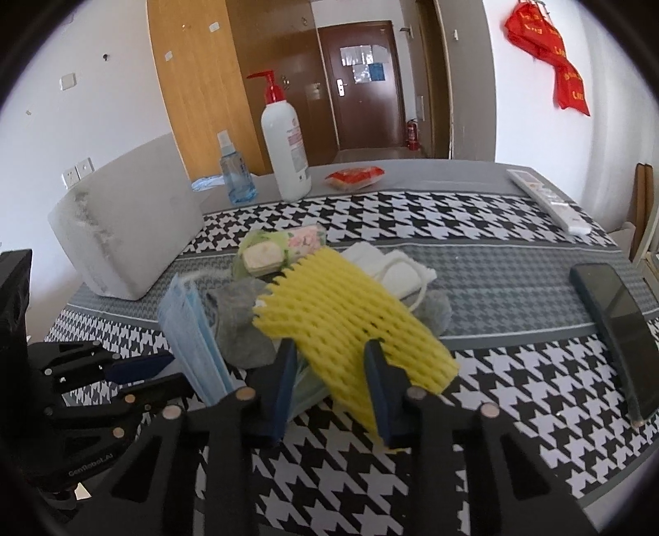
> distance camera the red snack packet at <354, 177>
32.2 centimeters
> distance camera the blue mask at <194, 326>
13.0 centimeters
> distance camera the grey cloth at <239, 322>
16.8 centimeters
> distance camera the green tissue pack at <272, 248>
20.5 centimeters
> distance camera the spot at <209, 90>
99.5 centimeters
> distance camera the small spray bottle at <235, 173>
35.5 centimeters
